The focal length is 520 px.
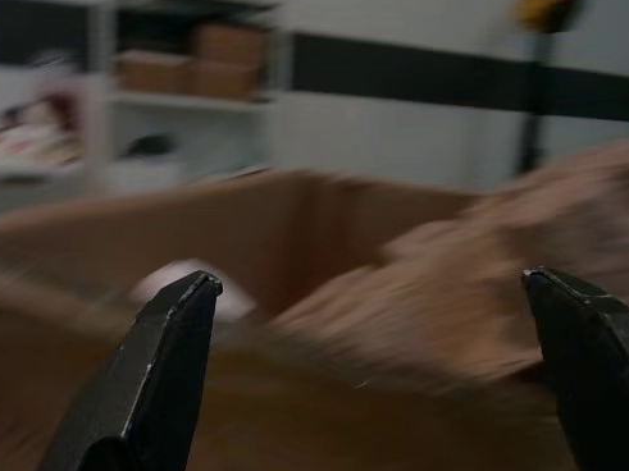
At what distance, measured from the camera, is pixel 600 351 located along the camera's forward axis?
0.269ft

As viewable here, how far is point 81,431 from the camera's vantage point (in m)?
0.065

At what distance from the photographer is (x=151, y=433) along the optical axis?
0.072m

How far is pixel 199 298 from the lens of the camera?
96 mm

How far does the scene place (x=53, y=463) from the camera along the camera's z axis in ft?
0.204

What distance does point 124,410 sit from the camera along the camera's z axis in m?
0.068

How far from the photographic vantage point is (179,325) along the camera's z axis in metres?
0.086
